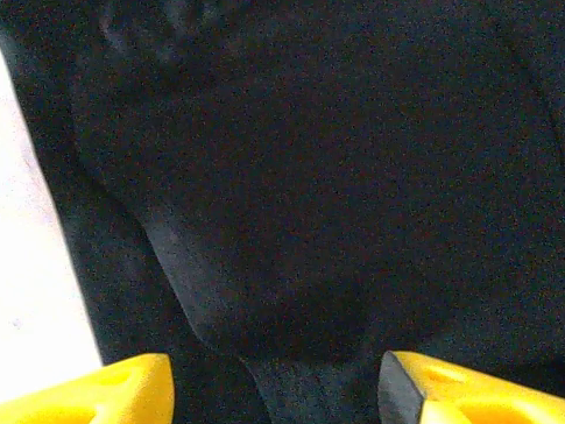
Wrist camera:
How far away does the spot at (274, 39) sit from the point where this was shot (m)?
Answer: Roughly 0.216 m
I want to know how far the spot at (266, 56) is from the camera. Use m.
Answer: Roughly 0.211 m
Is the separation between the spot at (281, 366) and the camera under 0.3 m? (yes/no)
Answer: Yes
